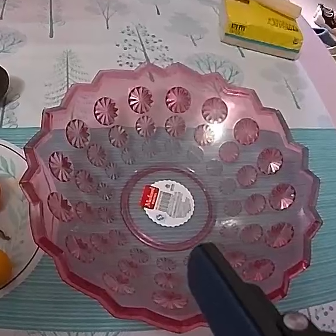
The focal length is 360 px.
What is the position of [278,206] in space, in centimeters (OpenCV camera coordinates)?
(11.2, 3.8, 34.8)

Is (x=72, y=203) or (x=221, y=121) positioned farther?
(x=221, y=121)

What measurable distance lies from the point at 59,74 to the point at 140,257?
0.27m

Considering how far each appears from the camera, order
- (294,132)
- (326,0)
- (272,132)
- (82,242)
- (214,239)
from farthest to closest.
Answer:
(326,0)
(294,132)
(272,132)
(214,239)
(82,242)

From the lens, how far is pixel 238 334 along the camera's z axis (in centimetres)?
8.8

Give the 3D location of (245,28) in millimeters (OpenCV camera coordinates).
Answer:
(133, -211, 529)

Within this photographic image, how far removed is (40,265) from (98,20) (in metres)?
0.41

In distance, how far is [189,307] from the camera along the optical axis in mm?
259

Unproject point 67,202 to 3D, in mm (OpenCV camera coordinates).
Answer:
(-86, 31, 302)

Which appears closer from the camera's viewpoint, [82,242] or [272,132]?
[82,242]

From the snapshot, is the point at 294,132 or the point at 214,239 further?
the point at 294,132

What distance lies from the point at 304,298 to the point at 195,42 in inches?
15.63

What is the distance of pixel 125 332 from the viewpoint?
0.29 m

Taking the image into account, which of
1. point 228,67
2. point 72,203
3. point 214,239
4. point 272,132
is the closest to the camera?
point 72,203

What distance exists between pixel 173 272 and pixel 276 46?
16.14 inches

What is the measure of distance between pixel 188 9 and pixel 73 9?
0.673 ft

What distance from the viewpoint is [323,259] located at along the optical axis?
36.7 cm

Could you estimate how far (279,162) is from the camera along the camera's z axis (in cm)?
36.7

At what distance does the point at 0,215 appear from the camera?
32.3cm

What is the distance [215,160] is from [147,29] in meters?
0.27

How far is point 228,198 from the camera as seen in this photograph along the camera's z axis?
1.239 ft

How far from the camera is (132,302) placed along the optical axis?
9.60 inches

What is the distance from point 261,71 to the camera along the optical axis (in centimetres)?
53.2
